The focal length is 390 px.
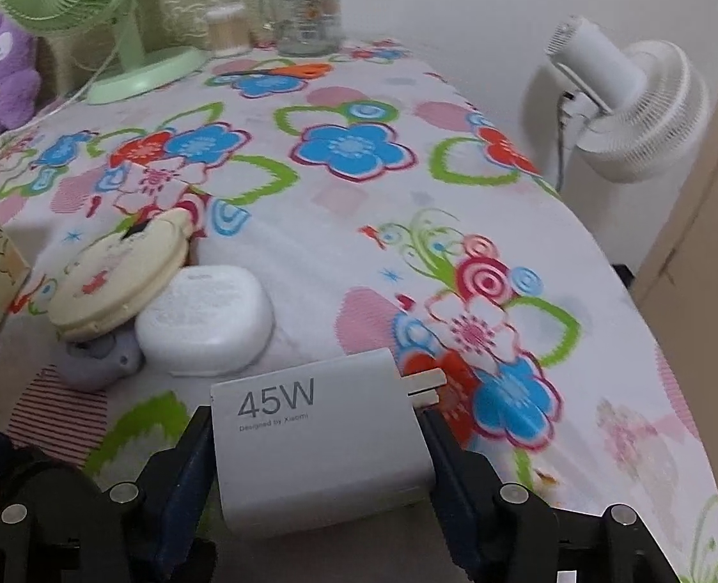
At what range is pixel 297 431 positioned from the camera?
0.097 m

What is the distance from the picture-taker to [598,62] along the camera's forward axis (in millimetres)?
425

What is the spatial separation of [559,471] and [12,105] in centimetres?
70.7

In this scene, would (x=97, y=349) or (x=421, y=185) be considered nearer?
(x=97, y=349)

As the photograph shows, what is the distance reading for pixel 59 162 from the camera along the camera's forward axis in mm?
268

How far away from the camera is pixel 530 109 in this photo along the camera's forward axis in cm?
66.3

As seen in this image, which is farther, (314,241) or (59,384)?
(314,241)

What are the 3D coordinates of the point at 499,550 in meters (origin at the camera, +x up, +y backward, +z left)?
(-0.050, -0.062, -0.029)

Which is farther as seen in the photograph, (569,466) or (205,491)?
(569,466)

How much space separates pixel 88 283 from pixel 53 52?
0.598m

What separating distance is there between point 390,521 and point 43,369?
0.522 ft

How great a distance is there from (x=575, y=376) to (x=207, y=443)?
0.136 meters

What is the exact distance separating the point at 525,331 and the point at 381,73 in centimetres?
32.9

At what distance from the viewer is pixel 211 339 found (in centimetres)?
12.7

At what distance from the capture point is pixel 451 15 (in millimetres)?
517

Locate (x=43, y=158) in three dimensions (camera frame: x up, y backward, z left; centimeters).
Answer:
(14.1, -28.1, 30.6)

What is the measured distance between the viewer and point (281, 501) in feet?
0.271

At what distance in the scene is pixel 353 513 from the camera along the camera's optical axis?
9.0cm

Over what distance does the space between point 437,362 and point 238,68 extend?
42.5cm

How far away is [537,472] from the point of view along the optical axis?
0.374 ft

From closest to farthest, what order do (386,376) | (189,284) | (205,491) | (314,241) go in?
(205,491) < (386,376) < (189,284) < (314,241)

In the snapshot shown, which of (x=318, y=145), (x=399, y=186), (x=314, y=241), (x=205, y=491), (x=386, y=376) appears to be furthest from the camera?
(x=318, y=145)

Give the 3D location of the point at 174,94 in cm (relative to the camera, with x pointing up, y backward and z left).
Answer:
(21.6, -35.1, 19.1)
